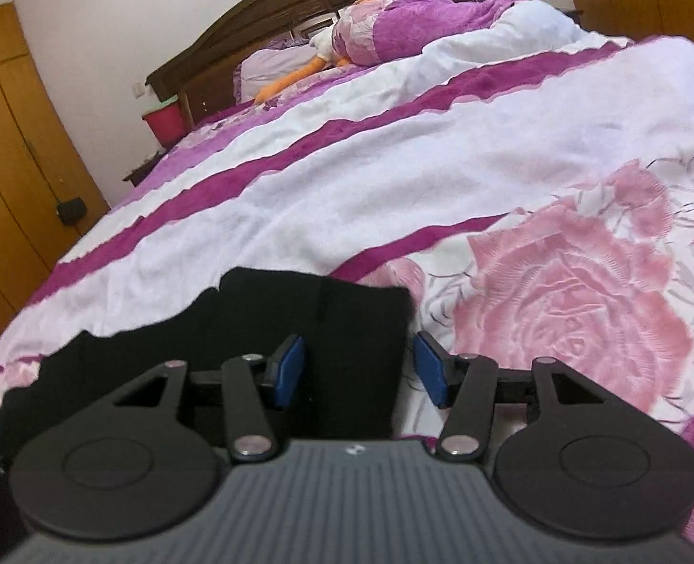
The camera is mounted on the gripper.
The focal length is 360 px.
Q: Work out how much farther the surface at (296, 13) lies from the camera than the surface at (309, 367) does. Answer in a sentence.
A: It's 1339 mm deeper.
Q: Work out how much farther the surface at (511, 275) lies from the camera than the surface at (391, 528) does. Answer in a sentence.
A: It's 109 mm deeper.
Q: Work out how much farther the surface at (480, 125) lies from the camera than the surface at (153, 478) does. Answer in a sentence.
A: It's 217 mm deeper.
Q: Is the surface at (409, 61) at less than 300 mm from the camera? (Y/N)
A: N
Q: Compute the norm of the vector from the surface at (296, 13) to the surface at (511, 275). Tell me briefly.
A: Roughly 1982 mm in a straight line.
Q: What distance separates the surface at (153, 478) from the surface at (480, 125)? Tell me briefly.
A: Just about 306 mm.
